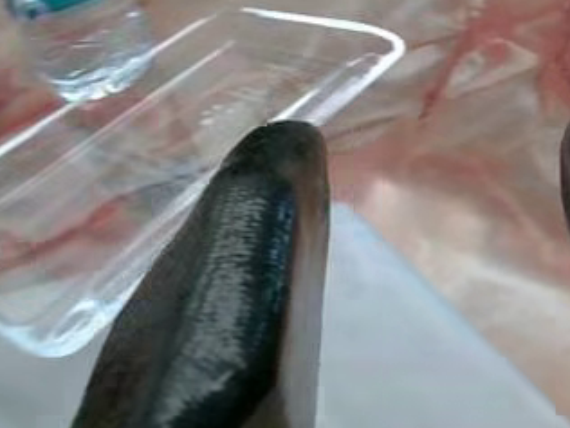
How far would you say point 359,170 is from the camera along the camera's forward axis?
0.248m

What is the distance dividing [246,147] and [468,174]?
0.162m

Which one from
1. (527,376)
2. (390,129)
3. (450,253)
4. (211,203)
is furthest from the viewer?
(390,129)

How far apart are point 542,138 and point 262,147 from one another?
0.179 metres

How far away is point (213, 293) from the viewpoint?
61mm

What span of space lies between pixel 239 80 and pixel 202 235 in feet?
0.840

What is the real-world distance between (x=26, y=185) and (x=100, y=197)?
37mm

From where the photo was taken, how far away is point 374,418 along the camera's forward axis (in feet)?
0.555

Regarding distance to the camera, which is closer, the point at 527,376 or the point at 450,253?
the point at 527,376

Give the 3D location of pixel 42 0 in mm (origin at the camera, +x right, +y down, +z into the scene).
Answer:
(-96, -85, 308)

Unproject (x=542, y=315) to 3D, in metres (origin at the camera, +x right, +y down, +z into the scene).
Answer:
(0.065, 0.026, 0.179)

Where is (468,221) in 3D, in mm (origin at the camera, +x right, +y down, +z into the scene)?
(55, 2, 214)

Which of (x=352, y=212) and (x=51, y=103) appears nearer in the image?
(x=352, y=212)

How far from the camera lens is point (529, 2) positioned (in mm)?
311

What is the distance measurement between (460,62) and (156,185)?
126mm

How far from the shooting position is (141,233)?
24.9cm

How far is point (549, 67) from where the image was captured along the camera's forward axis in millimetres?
267

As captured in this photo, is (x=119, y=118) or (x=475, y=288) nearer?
(x=475, y=288)

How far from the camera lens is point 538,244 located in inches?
7.84

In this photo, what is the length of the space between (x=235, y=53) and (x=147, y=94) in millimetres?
44

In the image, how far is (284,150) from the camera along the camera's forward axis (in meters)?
0.080

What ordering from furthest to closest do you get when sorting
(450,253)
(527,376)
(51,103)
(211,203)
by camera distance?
(51,103), (450,253), (527,376), (211,203)

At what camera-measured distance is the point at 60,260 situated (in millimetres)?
248
